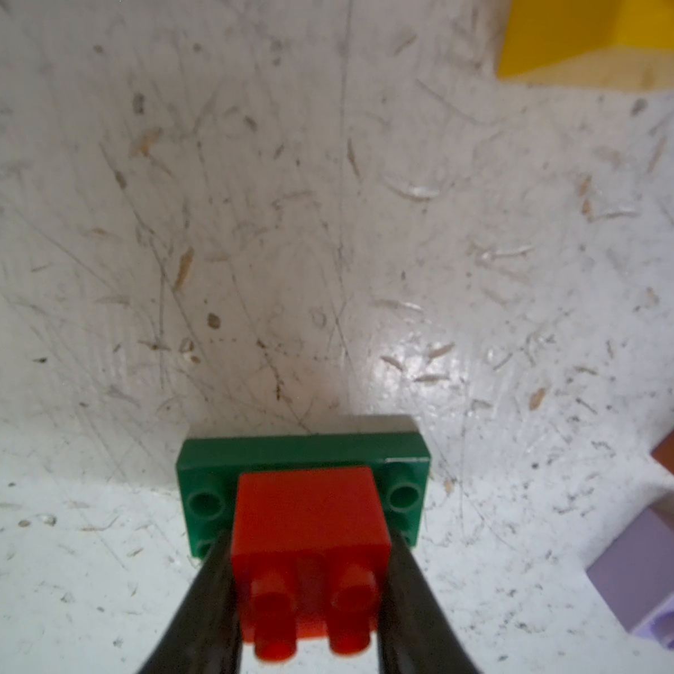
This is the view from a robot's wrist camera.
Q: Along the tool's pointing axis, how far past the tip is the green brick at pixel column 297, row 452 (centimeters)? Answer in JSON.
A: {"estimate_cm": 0.9}
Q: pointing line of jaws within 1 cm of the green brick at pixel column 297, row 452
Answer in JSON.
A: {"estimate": false}
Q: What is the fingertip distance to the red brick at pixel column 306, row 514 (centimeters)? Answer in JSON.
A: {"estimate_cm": 2.4}
